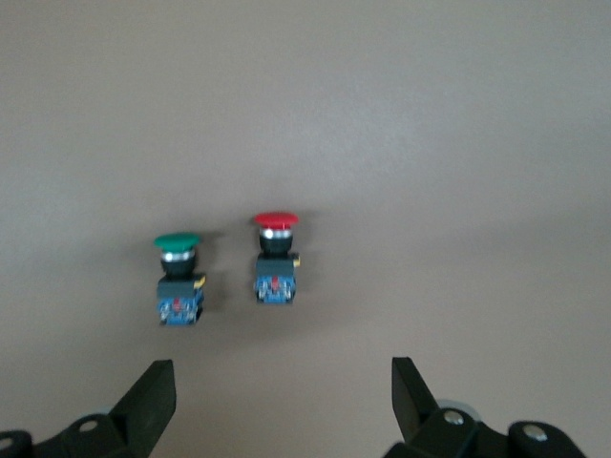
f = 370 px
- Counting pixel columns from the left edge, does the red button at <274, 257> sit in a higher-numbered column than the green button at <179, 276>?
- yes
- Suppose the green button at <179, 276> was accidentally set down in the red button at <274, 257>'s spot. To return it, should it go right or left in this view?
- left
